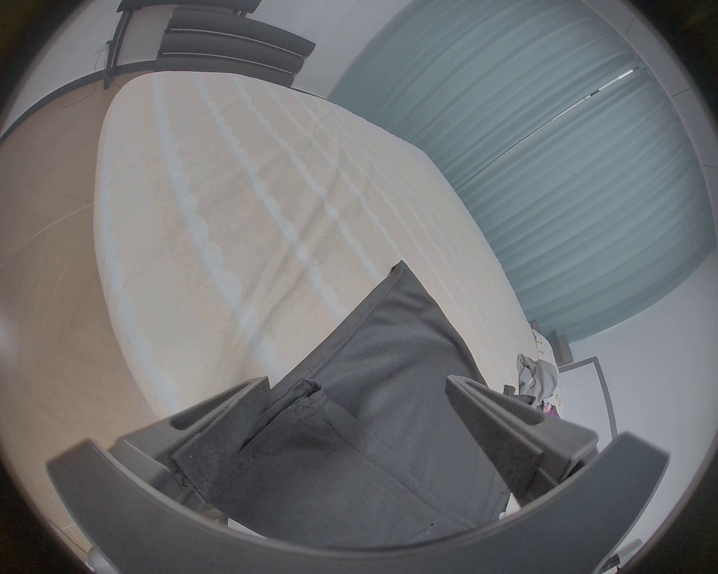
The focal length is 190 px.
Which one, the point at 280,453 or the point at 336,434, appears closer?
the point at 280,453

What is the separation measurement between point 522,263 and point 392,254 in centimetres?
158.8

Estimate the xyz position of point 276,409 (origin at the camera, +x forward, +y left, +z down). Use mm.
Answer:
(114, 56, 83)

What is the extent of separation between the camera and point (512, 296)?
3.085ft

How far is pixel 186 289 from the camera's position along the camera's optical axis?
0.360ft

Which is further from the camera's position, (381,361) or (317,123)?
(317,123)

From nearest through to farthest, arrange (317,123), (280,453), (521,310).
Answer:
1. (280,453)
2. (317,123)
3. (521,310)

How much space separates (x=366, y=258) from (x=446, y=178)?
1.529 metres

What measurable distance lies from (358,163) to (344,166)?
0.057 meters

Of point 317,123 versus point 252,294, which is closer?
point 252,294

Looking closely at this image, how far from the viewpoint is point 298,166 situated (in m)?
0.232

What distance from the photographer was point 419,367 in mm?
213

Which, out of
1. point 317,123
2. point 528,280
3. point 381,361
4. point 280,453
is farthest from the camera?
point 528,280

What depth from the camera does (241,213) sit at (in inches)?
6.19

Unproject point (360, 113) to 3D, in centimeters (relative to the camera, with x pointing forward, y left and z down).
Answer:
(144.4, -2.5, -164.0)

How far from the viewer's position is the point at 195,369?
97mm

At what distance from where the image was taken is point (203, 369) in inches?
3.96

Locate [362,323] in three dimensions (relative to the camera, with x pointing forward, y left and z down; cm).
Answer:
(19.0, -0.5, 3.5)

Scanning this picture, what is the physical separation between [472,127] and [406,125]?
536mm

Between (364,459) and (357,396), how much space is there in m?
0.056

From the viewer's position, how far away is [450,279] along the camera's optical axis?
1.236ft

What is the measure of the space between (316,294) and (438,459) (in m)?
0.239

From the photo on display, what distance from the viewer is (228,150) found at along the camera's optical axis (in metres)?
0.170
